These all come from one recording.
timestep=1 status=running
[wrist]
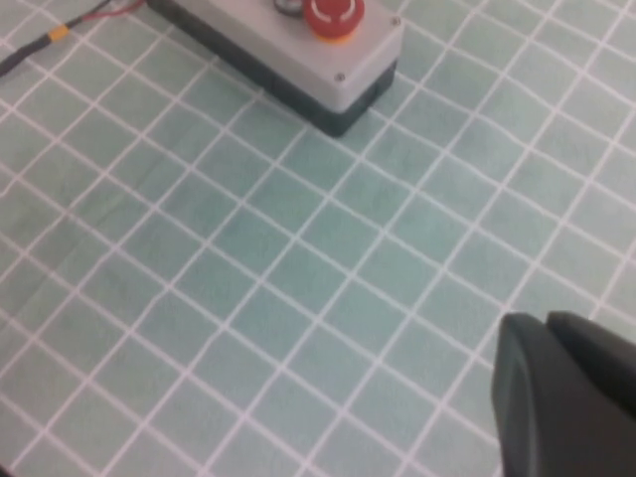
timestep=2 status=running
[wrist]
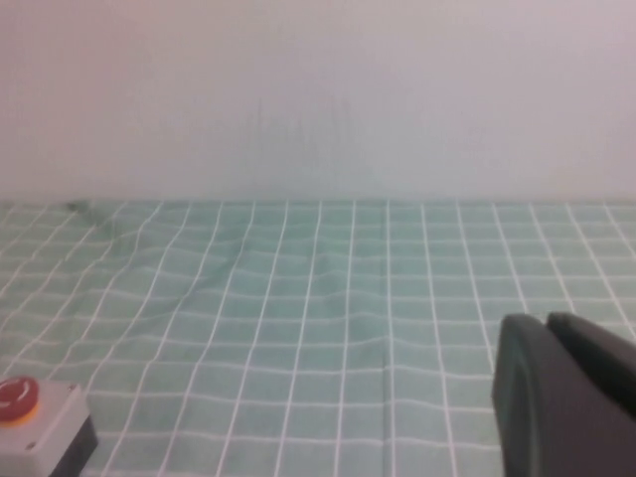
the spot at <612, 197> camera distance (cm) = 83
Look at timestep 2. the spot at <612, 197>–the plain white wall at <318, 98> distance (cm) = 43
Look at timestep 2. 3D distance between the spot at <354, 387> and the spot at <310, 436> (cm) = 7
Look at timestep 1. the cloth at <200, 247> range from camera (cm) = 42
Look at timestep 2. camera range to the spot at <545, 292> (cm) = 67
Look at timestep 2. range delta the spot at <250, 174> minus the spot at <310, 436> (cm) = 35
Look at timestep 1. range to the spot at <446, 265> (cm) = 41
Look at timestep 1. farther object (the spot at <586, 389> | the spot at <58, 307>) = spot at <58, 307>
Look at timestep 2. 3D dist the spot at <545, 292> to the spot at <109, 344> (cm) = 48
